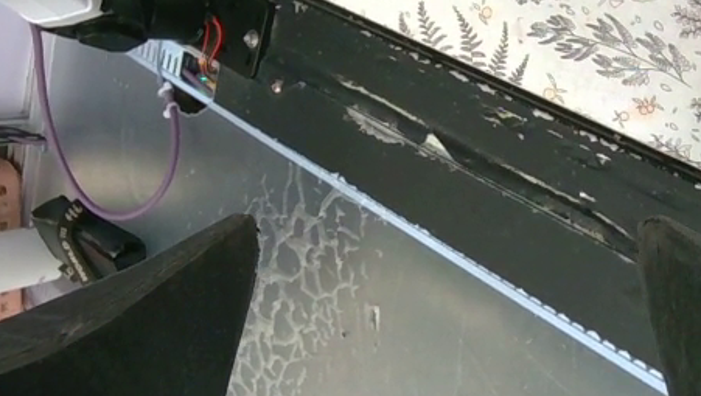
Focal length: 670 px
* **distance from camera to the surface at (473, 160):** 47 centimetres
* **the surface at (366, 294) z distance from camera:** 56 centimetres
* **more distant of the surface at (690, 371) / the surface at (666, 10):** The surface at (666, 10)
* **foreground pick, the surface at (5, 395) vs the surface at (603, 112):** The surface at (5, 395)
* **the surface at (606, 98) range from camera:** 40 centimetres
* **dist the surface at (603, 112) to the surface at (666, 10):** 7 centimetres
